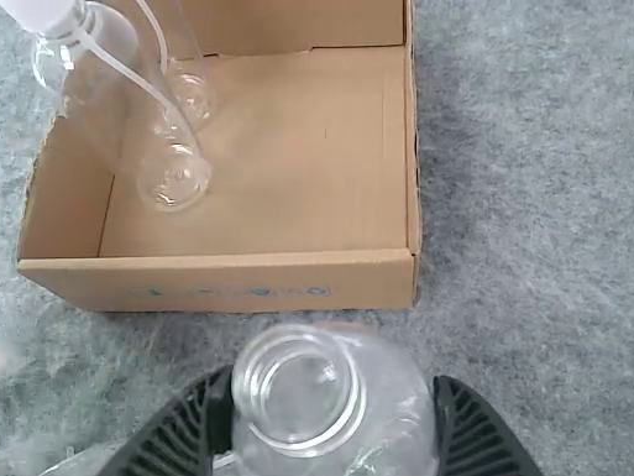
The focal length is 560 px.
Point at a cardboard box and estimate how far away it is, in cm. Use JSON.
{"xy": [304, 223], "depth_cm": 34.4}
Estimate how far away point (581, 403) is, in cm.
28.6
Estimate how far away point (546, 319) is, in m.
0.304
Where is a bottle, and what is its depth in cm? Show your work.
Position in the image: (335, 427)
Endpoints: (232, 432), (434, 432)
Span in the image = 434 - 232 = 202 px
Real span ≈ 4.7 cm
Distance from the camera = focal length · real span / span in the image = 560 · 4.7 / 202 = 13.0 cm
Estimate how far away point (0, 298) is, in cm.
36.0
